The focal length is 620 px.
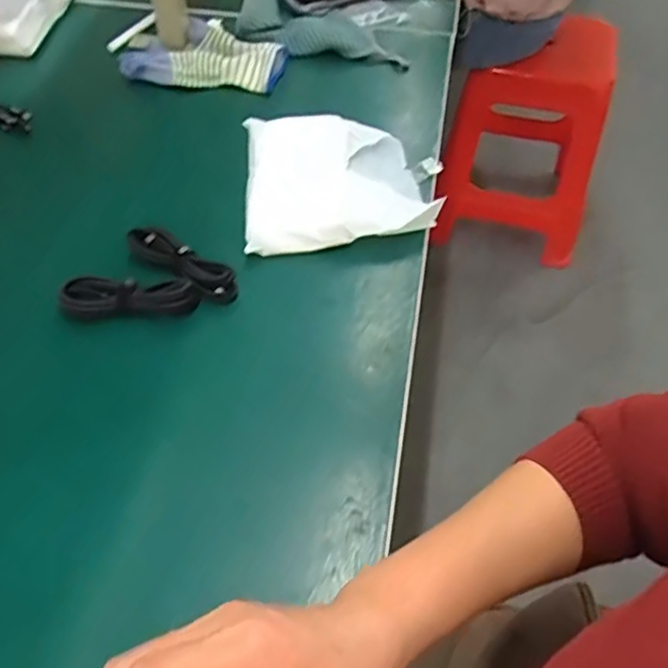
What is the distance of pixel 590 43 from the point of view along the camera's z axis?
1299mm

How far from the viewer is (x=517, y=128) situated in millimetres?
1730

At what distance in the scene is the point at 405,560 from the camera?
31.8 centimetres

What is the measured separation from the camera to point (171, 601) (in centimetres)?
49.5

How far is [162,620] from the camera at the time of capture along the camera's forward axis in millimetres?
485

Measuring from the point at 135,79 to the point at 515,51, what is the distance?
877 mm

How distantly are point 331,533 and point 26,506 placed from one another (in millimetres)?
244

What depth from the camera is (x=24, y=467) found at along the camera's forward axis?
0.481m

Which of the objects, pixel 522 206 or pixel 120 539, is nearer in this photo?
pixel 120 539

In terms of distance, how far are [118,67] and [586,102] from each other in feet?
3.310

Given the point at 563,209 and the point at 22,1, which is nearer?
the point at 22,1

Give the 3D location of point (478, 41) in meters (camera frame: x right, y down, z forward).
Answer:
(0.297, -0.603, 1.274)

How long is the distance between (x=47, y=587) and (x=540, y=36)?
1257 mm

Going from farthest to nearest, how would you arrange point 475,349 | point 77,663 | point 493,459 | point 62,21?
point 475,349 > point 493,459 > point 62,21 > point 77,663

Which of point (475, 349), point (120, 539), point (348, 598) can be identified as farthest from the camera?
point (475, 349)

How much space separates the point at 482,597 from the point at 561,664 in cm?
6.1

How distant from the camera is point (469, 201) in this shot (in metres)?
1.508

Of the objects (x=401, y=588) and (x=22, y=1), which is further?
(x=22, y=1)

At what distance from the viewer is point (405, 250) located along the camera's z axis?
0.552 m

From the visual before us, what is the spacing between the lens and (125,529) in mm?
499

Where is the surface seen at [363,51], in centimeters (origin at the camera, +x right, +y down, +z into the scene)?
(3.5, -33.5, 73.2)

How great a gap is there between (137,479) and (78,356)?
0.113 metres

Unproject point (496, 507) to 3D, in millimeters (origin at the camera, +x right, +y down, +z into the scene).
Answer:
(87, 93, 330)
